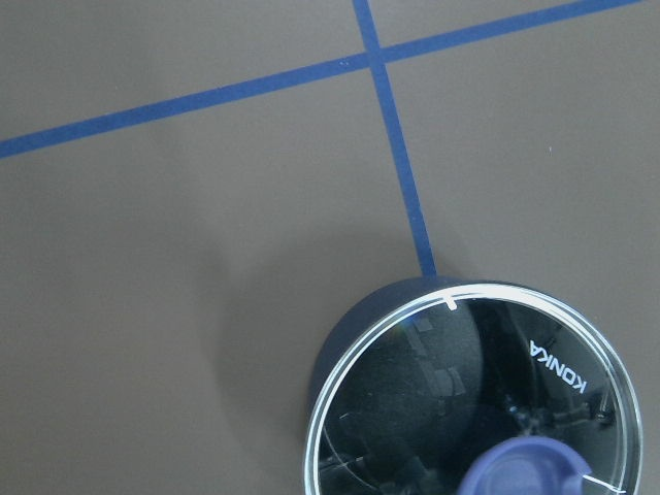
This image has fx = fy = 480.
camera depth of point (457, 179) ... 32cm
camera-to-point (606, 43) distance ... 33cm
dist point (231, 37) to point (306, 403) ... 24cm
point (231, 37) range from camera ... 30cm
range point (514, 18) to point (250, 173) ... 21cm
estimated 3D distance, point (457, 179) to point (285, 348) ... 16cm
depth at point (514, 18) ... 32cm
